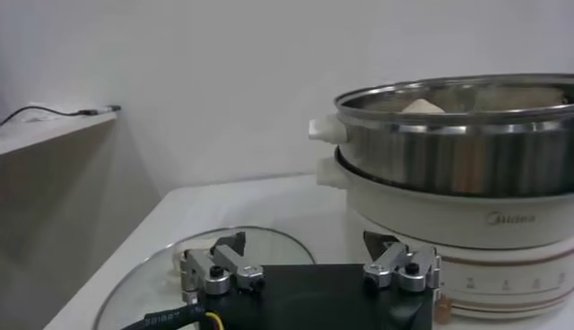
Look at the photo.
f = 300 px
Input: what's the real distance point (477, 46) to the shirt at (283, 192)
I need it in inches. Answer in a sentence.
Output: No shirt in view, so I can't say.
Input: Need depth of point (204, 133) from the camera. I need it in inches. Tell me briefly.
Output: Around 27.8 in.
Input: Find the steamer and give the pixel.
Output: (457, 152)
